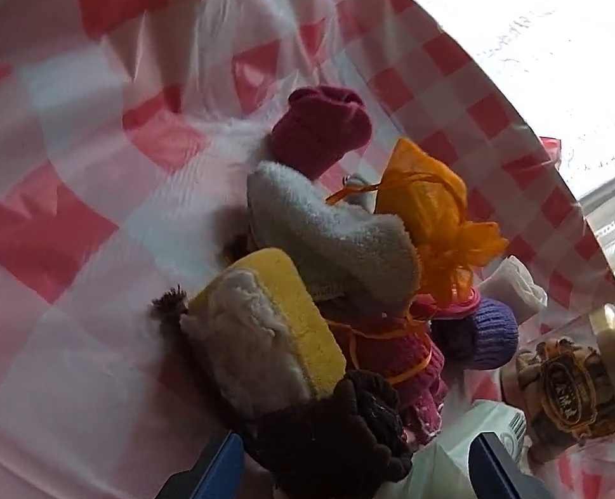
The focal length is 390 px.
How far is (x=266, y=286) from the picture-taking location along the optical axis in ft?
0.46

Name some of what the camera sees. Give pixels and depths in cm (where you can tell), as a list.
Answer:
- dark brown knit roll (330,440): 11.4 cm
- orange mesh pouch (425,212)
- red-checked tablecloth (13,226)
- yellow sponge (267,332): 13.5 cm
- grey towel (330,231): 20.4 cm
- maroon sock roll (320,126): 28.7 cm

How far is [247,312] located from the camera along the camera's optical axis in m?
0.14

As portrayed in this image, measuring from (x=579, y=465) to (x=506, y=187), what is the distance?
44.0 centimetres

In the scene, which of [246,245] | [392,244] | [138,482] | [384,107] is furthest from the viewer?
[384,107]

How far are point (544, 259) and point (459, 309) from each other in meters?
0.43

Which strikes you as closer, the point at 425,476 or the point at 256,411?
the point at 425,476

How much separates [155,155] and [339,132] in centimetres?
13.5

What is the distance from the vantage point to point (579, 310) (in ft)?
1.87

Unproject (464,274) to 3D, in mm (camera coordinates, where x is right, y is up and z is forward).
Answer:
(74, -10, 176)

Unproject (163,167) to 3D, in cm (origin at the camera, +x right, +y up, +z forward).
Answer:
(-8.7, 5.2, 22.3)

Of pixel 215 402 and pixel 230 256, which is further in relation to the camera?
pixel 230 256

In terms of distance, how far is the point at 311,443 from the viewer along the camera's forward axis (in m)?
0.12

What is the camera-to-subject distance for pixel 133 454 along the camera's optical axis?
0.12 meters

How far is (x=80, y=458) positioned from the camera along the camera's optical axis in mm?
111

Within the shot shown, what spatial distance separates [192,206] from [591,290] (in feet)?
2.28

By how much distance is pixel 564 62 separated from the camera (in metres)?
0.51

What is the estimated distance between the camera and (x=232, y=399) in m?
0.15
